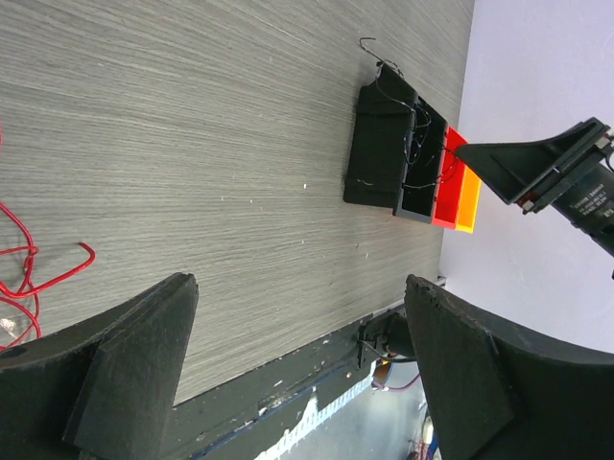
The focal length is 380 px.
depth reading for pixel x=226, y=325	34.6cm
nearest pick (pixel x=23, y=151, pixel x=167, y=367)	pixel x=167, y=367
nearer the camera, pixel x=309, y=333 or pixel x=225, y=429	pixel x=225, y=429
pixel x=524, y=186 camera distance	36.1cm
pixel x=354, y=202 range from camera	46.2cm
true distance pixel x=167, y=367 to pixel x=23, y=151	16.7cm
